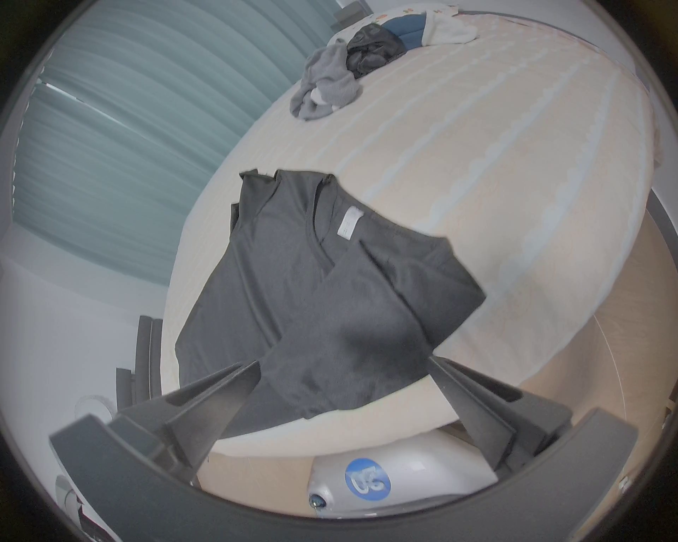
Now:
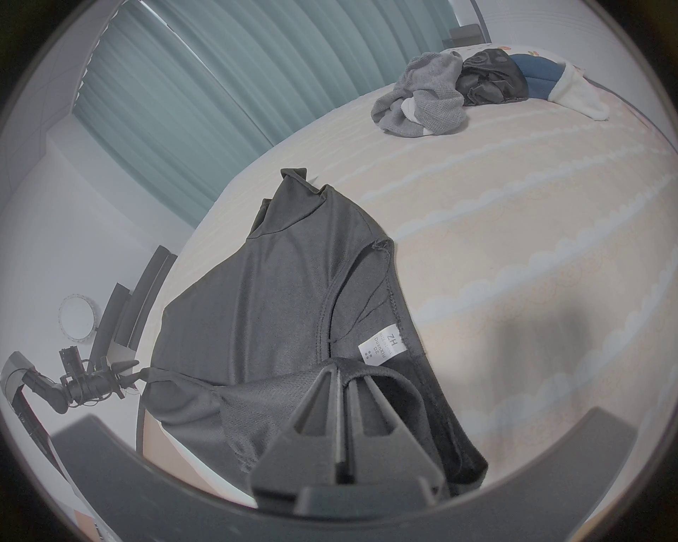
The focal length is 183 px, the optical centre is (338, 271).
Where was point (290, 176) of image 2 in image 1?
[248, 176]
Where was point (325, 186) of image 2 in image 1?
[277, 171]
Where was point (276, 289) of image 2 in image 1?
[270, 246]
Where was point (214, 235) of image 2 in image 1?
[195, 264]
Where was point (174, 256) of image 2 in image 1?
[158, 319]
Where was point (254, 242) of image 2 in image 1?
[237, 235]
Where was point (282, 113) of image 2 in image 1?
[209, 143]
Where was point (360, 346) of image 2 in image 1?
[339, 232]
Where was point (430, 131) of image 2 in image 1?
[337, 106]
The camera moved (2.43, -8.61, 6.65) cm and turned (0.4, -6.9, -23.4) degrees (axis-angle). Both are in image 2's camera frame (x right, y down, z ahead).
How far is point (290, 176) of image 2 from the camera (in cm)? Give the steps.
Match in image 1: (248, 176)
Lens distortion: too large to triangulate
Estimated depth: about 26.6 cm
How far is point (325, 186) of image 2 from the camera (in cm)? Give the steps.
Match in image 1: (277, 171)
Lens distortion: too large to triangulate
Estimated depth: about 24.6 cm
